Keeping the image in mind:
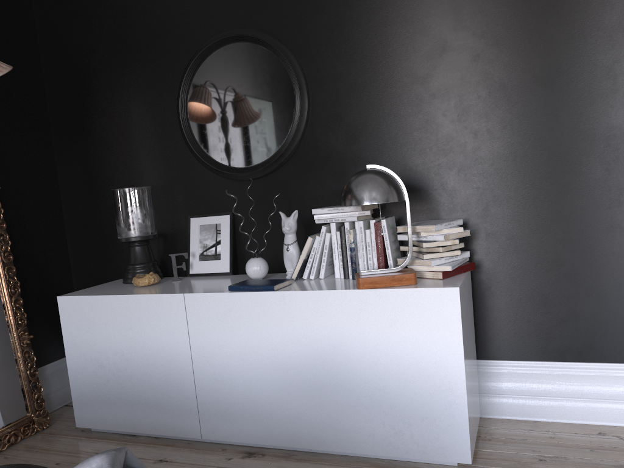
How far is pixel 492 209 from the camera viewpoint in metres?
2.95

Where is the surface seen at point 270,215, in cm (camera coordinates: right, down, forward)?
(-24, -17, 314)

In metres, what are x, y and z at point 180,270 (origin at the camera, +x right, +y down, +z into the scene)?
(-0.91, 0.18, 3.75)

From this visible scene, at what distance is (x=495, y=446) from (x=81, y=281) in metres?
3.08

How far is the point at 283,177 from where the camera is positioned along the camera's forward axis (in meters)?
3.37

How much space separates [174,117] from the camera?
3.60 metres

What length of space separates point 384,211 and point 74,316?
6.49 feet

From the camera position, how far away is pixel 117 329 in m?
3.17

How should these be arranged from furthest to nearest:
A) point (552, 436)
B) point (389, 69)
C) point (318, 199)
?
point (318, 199)
point (389, 69)
point (552, 436)

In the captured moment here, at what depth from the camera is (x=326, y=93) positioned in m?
3.20

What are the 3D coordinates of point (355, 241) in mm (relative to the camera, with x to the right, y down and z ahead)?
(233, -17, 2893)

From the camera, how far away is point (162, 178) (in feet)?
12.1

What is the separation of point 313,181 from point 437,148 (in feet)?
2.52

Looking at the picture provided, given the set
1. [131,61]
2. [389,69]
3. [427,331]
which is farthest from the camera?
[131,61]

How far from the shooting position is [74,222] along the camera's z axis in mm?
4033

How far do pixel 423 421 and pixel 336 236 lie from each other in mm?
1047

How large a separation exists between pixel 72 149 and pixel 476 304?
300 centimetres

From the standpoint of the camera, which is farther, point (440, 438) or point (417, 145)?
point (417, 145)

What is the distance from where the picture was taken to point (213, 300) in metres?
2.90

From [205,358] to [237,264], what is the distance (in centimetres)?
79

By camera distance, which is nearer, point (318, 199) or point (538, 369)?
point (538, 369)

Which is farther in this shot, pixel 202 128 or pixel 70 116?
pixel 70 116

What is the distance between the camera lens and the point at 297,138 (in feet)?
10.7
